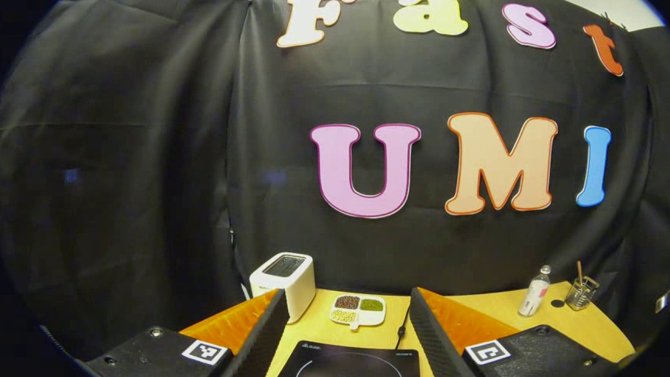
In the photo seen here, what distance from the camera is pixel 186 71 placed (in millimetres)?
622

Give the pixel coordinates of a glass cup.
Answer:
(582, 292)

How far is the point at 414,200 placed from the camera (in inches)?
25.91

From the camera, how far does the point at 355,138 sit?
690 millimetres

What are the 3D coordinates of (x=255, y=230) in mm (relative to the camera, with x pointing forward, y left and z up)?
(831, 279, -168)

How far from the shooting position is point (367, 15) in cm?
61.8

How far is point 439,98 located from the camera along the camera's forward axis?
0.582 meters

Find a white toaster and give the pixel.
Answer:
[285,282]

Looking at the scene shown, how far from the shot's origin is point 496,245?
1.990 feet

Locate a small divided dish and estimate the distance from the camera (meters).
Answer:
(358, 310), 0.642 meters

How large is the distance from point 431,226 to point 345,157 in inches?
13.19

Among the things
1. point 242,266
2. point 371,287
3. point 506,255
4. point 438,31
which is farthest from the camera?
point 242,266

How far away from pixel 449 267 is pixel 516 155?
42.3 centimetres

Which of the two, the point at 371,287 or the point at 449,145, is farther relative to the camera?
the point at 371,287

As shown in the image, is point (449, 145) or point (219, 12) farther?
point (219, 12)

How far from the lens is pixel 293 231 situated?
79.7 centimetres

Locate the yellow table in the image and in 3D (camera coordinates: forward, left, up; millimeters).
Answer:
(513, 309), at (536, -549, -441)

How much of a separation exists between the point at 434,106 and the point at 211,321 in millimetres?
675

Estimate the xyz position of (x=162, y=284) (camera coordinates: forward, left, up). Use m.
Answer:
(0.599, 0.562, -0.354)

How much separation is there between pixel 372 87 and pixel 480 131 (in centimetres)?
32.9

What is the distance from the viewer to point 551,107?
46.8 cm
